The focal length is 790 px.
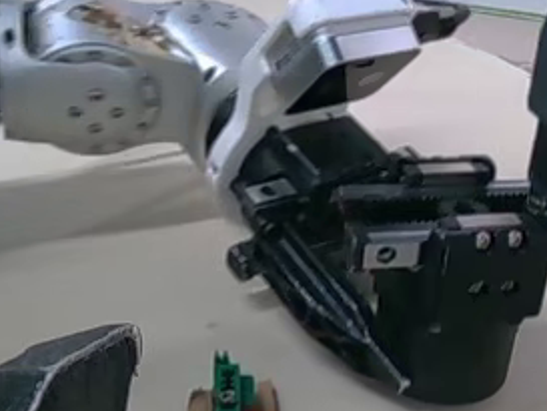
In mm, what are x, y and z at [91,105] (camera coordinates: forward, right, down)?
(315, -69, -38)

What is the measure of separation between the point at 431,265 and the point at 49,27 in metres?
0.18

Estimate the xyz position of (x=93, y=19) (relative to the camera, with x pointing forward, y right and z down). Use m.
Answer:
(0.317, -0.069, -0.071)

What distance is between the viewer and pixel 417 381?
0.788 ft

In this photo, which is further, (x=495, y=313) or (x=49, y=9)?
(x=49, y=9)

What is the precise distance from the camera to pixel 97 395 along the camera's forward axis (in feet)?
0.30

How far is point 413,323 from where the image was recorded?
0.758 feet

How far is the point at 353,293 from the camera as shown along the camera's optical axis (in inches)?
10.13

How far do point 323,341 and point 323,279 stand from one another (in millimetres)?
22

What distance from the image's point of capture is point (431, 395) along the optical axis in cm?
24.3

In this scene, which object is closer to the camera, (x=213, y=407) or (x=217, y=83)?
(x=213, y=407)

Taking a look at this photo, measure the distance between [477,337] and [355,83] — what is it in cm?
9.5

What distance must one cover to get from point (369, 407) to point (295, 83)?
109 mm

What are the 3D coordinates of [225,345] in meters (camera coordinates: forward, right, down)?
(0.280, -0.017, 0.050)

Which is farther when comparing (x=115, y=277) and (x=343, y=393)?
(x=115, y=277)

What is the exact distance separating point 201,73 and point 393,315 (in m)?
0.14

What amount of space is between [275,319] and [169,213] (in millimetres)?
95

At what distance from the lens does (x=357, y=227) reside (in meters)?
0.23

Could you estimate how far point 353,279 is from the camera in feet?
0.86

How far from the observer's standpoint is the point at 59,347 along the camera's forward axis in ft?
0.30

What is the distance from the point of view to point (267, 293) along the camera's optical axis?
1.006 feet
